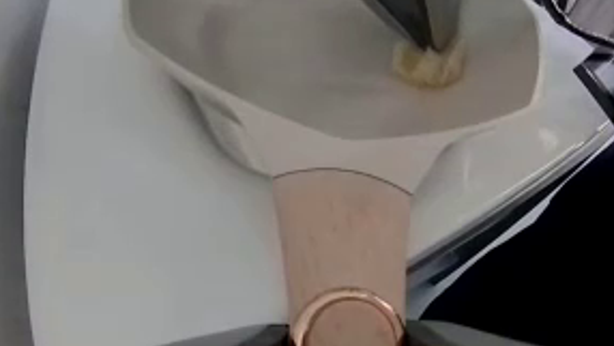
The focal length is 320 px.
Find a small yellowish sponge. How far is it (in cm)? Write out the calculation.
Position in the image: (424, 69)
Opposite edges: (391, 64), (464, 64)
Apparent span = 464 - 391 = 73 px
Physical span: about 6.6 cm
Distance = focal length * physical span / apparent span = 320 * 6.6 / 73 = 28.9 cm
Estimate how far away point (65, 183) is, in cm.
13.4
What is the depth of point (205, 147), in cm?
16.7
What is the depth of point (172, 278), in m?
0.126
